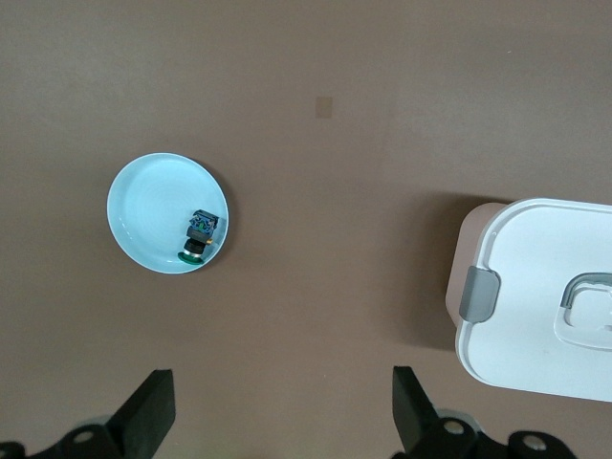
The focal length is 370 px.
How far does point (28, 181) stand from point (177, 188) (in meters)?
0.233

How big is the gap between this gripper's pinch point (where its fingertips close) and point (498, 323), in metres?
0.355

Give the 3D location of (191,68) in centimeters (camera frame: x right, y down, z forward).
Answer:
(-16.5, -23.2, 51.7)

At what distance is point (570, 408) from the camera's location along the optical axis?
62.8 centimetres

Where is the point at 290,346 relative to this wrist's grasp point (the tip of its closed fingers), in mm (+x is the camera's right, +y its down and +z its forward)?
(-21, 125, 450)

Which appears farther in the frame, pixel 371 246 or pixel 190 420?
pixel 190 420

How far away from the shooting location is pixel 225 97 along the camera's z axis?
0.525 meters

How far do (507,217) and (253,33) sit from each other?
40.2 cm

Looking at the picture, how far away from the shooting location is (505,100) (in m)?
0.515

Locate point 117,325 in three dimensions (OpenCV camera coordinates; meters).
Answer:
(-0.321, 0.154, 0.616)

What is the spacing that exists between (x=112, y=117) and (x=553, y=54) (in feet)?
2.048

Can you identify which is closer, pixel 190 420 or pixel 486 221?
pixel 486 221

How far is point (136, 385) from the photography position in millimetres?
642

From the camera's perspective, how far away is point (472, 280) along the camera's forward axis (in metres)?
0.425

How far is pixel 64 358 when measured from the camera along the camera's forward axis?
63.4 centimetres

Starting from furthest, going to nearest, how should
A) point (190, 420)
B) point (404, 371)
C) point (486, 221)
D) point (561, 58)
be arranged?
point (190, 420) > point (561, 58) > point (486, 221) > point (404, 371)

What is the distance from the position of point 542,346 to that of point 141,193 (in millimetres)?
577

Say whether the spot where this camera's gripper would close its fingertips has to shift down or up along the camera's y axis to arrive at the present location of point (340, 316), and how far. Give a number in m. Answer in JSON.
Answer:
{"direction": "down", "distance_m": 0.071}

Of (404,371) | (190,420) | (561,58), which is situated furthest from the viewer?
(190,420)

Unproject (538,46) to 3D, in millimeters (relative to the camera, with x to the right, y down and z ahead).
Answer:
(312, -254, 498)

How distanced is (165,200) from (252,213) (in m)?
0.133

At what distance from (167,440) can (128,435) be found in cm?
66.4

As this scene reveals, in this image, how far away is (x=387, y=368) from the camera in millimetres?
619

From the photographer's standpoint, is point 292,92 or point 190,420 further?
point 190,420

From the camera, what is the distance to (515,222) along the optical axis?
403 mm

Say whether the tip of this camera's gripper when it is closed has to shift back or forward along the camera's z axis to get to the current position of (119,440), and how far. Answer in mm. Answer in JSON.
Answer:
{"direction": "back", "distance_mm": 55}

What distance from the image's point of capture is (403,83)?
20.25 inches
